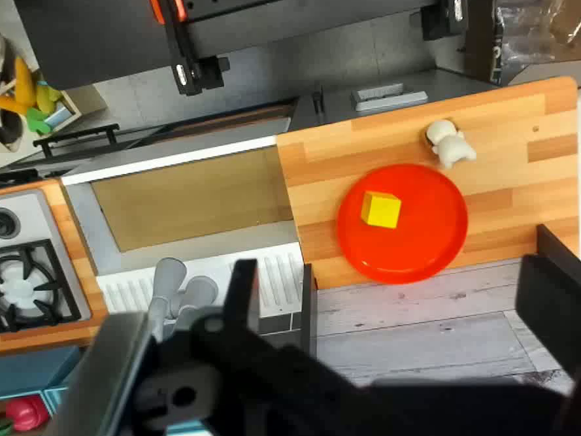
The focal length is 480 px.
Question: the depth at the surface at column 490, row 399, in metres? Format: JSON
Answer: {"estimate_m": 0.089}

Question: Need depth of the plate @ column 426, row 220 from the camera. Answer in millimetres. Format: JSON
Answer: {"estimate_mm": 689}

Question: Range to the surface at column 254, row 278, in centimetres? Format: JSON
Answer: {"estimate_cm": 13.8}

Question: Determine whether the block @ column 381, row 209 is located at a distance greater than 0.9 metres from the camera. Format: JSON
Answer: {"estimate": false}

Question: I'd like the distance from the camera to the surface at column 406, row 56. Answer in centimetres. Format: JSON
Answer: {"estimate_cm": 117.1}

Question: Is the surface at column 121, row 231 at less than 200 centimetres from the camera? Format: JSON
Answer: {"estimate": true}

